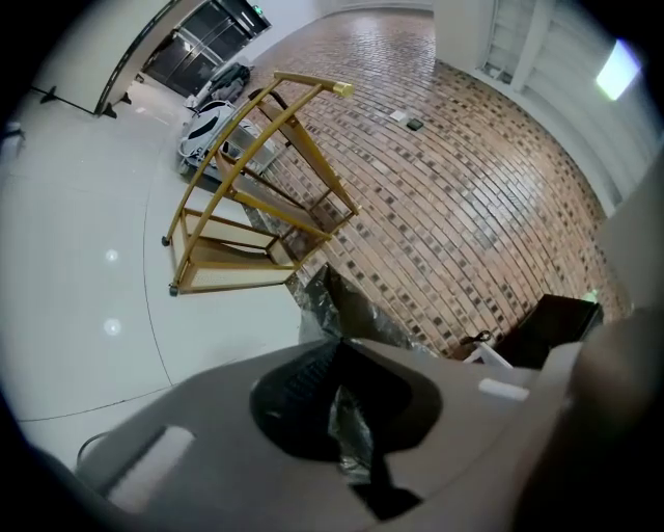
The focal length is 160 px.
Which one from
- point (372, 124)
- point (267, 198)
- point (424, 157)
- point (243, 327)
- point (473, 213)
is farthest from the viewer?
point (372, 124)

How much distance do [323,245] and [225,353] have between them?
2.484 ft

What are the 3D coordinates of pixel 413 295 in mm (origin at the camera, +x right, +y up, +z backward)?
(419, -176, -793)

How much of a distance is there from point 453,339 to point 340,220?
941 millimetres

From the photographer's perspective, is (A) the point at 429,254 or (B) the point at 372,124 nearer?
(A) the point at 429,254

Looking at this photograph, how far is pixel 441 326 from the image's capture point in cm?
73.2

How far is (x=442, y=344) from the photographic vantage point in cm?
72.1

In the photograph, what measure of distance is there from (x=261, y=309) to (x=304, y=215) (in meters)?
0.529

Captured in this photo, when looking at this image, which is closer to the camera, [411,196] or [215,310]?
[215,310]

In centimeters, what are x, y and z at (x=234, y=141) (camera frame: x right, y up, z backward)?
(-68.0, 81.7, -79.0)

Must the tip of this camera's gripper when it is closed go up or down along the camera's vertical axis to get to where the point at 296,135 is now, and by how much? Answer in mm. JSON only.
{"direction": "up", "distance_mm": 371}

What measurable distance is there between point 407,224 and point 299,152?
0.653 m

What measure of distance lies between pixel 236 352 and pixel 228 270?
0.310 m

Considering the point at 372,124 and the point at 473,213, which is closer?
the point at 473,213

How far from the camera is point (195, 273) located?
41.4 centimetres

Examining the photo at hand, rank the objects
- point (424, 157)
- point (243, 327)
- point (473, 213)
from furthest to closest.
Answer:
point (424, 157) → point (473, 213) → point (243, 327)

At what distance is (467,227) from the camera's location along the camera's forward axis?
27.57 inches

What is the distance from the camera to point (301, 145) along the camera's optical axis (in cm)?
41.0

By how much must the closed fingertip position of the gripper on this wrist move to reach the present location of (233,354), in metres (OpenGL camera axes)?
(-0.382, -0.282, -0.358)

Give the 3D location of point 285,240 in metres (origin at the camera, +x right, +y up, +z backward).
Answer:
(-0.358, 0.162, -1.080)

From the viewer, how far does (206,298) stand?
0.522m

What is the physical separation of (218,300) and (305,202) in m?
0.814

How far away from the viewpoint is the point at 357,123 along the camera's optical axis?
0.944 metres

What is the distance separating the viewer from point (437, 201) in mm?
762

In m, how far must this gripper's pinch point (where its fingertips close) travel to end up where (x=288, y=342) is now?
0.745

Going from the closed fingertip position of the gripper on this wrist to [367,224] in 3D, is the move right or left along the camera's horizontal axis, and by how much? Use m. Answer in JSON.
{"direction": "right", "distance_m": 0.177}

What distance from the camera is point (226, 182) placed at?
0.302m
